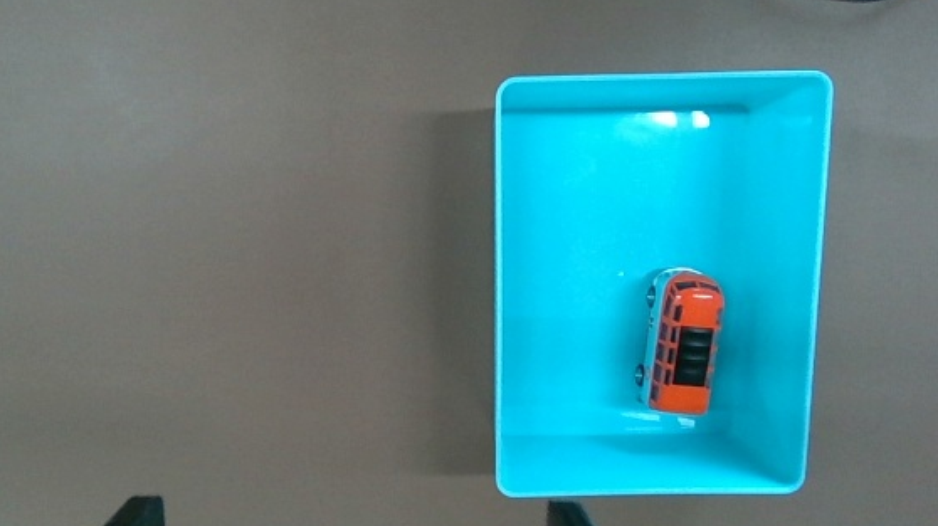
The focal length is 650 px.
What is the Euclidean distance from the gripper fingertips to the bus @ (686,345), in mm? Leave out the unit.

447

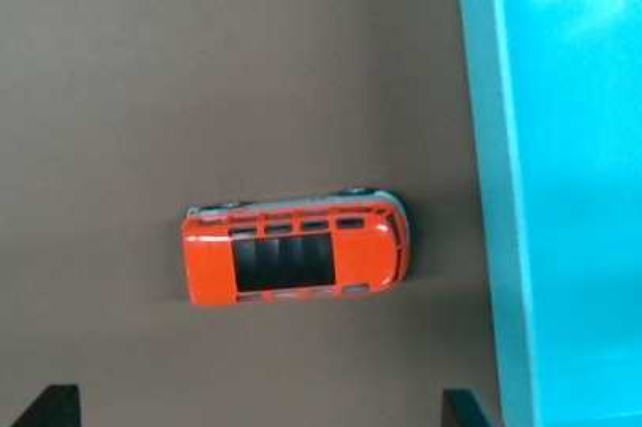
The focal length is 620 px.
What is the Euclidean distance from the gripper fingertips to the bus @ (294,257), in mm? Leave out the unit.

147

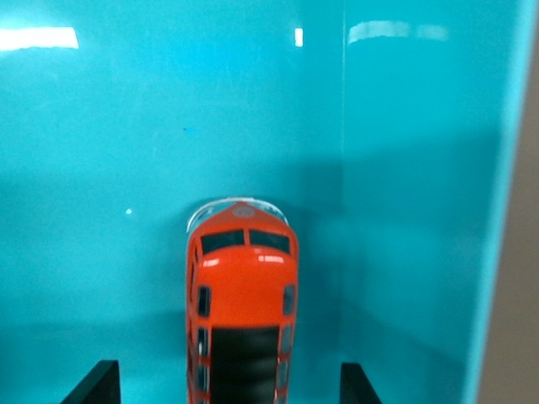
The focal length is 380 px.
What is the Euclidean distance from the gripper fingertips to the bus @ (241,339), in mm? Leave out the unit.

19

